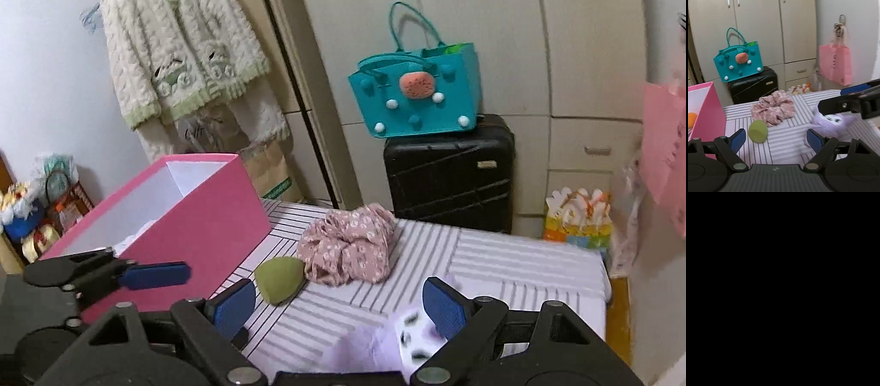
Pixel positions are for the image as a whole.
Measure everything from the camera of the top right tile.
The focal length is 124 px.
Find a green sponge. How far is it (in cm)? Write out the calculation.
Pixel: (758, 131)
Edges: (757, 119), (757, 143)
Size in the image = 143 − 119 = 24 px
Real size ≈ 4.8 cm
Depth = focal length × real size / size in the image = 124 × 4.8 / 24 = 24.8 cm
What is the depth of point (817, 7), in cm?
83.3
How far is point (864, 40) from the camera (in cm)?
51.9
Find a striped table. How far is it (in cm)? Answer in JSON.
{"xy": [787, 132], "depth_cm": 26.1}
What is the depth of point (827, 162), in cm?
6.3
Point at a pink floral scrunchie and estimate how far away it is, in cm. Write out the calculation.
Pixel: (773, 110)
Edges: (753, 118), (792, 101)
Size in the image = √((792 − 753)² + (118 − 101)²) = 43 px
Real size ≈ 10.1 cm
Depth = focal length × real size / size in the image = 124 × 10.1 / 43 = 29.1 cm
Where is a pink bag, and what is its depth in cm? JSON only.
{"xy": [835, 64], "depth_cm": 78.3}
